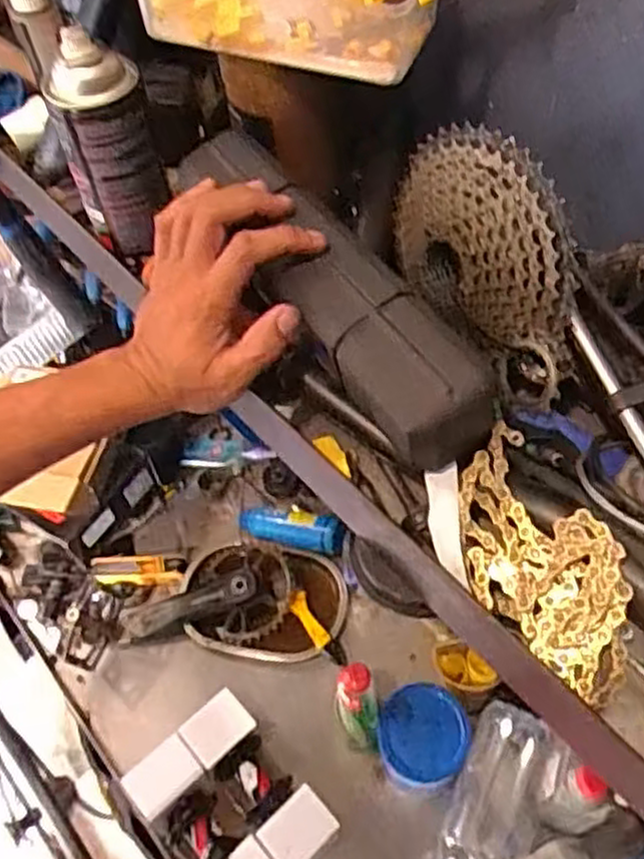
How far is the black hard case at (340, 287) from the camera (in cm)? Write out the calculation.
Edges: (210, 140), (476, 449)
True size: about 25.8 cm
Size in the image = sqrt((476 - 210)^2 + (449 - 140)^2) = 408 px
Focal length: about 750 px
Depth = focal length * true size / size in the image = 750 * 25.8 / 408 = 47.4 cm
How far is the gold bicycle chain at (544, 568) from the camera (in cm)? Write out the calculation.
Edges: (460, 476), (626, 655)
True size: about 13.6 cm
Size in the image = sqrt((626 - 460)^2 + (655 - 476)^2) = 244 px
Depth = focal length * true size / size in the image = 750 * 13.6 / 244 = 41.8 cm
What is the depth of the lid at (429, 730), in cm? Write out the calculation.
Edges: (424, 682), (424, 791)
True size: about 12.3 cm
Size in the image = 791 - 682 = 109 px
Depth = focal length * true size / size in the image = 750 * 12.3 / 109 = 84.6 cm
